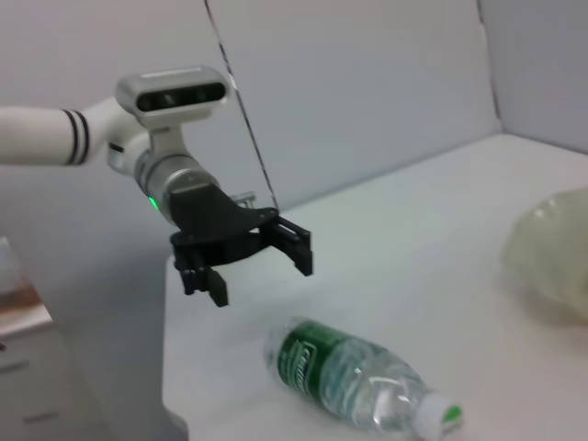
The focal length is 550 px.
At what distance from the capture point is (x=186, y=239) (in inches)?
17.15

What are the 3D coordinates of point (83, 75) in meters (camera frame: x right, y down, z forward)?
(-0.308, -0.207, 0.796)

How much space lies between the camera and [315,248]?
2.486 feet

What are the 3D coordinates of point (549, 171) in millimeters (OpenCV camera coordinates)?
(337, -68, 759)

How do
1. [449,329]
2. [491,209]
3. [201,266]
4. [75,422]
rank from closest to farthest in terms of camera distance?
[201,266], [449,329], [491,209], [75,422]

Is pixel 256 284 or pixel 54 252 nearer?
pixel 256 284

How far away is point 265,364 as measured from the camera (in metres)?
0.496

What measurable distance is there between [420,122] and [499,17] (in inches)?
7.63

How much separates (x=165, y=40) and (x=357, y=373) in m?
0.591

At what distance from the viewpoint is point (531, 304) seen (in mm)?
503

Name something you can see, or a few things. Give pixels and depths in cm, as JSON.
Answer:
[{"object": "bottle", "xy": [354, 373], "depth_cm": 40.9}]

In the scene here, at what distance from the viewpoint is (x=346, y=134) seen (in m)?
0.917

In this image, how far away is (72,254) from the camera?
0.889 m

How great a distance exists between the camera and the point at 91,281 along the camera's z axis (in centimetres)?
91.2

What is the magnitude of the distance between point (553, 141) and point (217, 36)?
523mm

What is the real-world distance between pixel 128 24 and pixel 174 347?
1.498ft

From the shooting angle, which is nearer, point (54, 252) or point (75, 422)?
point (54, 252)

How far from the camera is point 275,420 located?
465 millimetres
